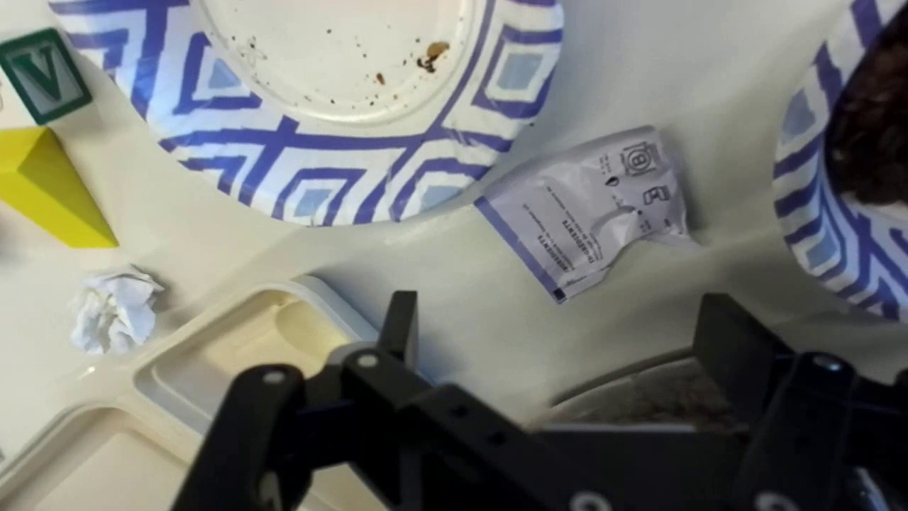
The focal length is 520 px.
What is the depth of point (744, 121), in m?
0.187
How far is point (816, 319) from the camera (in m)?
0.233
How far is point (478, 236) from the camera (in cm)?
23.3
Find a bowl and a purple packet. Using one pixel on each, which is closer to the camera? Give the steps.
Bowl: at (801, 206), depth ≈ 16.5 cm
Purple packet: at (596, 201), depth ≈ 20.8 cm
Depths: 16.5 < 20.8
Answer: bowl
